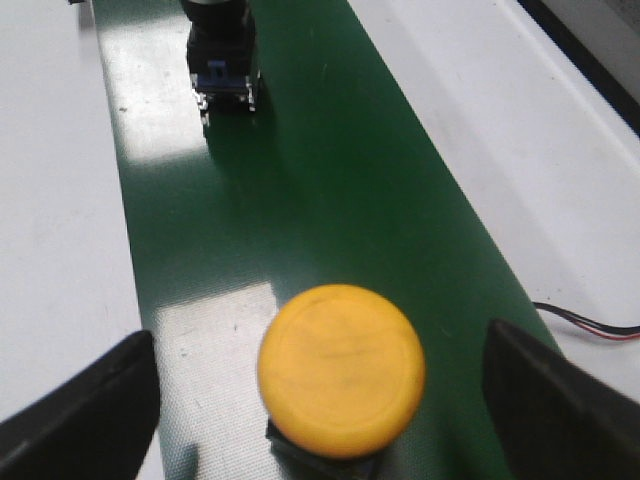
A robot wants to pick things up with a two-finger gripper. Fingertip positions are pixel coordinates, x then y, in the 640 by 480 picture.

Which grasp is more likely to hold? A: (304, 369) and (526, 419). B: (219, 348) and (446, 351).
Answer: B

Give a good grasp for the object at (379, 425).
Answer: [[228, 365], [446, 422]]

